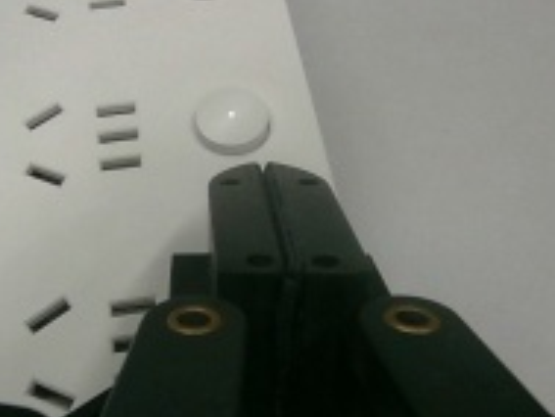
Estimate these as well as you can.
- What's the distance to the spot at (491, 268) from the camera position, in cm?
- 14.6 cm
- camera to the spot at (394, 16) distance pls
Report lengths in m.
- 0.185 m
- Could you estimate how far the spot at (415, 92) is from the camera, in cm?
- 17.1 cm
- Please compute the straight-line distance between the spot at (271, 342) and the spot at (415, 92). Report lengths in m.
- 0.106 m
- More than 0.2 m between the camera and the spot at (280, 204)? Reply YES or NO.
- NO
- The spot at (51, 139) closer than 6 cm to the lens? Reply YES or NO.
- NO
